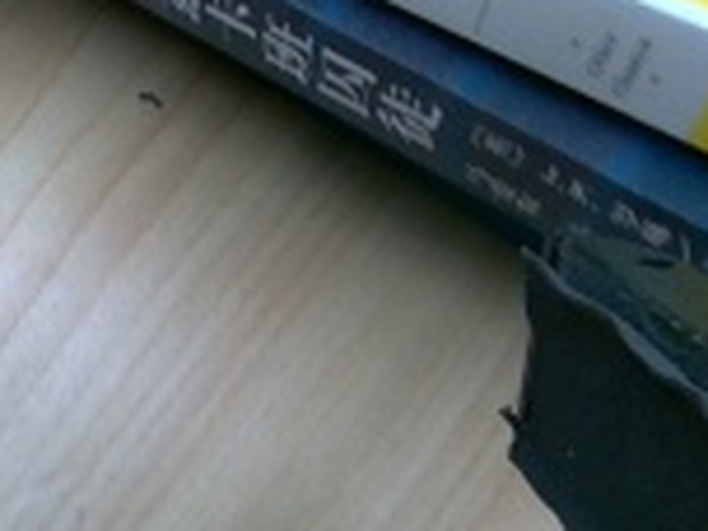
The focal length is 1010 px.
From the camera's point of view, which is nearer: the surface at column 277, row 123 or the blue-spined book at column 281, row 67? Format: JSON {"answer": "blue-spined book at column 281, row 67"}
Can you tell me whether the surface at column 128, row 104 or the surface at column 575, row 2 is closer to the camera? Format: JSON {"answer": "surface at column 575, row 2"}
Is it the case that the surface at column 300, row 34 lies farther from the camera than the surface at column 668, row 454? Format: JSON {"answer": true}
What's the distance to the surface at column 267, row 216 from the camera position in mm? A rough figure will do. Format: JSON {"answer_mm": 175}
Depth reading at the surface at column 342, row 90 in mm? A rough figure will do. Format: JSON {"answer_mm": 145}
